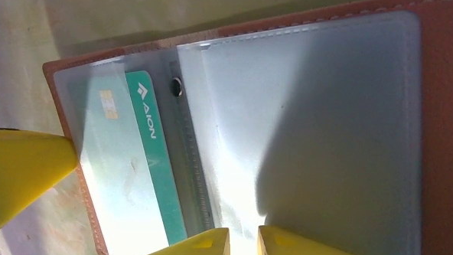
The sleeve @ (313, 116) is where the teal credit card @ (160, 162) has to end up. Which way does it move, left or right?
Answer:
right
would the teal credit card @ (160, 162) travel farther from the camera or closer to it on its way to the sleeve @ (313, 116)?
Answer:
closer
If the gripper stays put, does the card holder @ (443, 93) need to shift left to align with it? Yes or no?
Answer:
Yes.
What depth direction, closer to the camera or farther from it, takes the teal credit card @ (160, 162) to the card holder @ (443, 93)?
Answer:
closer
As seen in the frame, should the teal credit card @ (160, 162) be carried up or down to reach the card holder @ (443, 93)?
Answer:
up
